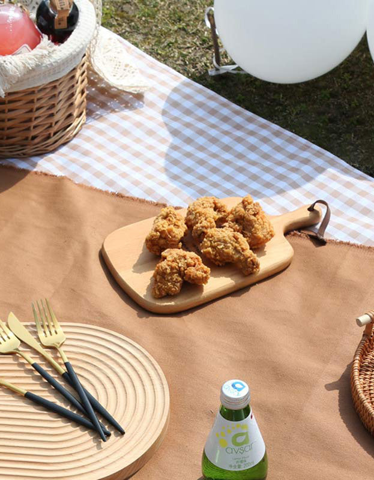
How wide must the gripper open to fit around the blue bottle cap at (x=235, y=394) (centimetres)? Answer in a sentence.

Width-wise, the blue bottle cap at (x=235, y=394) comes in at 2.9 centimetres.

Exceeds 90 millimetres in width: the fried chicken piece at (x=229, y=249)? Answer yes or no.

no

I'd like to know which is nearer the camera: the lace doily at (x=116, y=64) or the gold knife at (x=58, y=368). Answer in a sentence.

Looking at the lace doily at (x=116, y=64) and the gold knife at (x=58, y=368), the camera sits closer to the gold knife.

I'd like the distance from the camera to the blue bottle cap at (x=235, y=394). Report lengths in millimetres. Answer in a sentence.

The blue bottle cap at (x=235, y=394) sits 1047 millimetres from the camera.

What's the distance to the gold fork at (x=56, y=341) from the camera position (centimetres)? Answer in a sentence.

Measured from the camera, the gold fork at (x=56, y=341) is 126.0 centimetres away.

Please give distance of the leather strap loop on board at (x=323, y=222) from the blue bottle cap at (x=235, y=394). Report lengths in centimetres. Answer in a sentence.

The direct distance between the leather strap loop on board at (x=323, y=222) and the blue bottle cap at (x=235, y=394) works out to 47.4 centimetres.

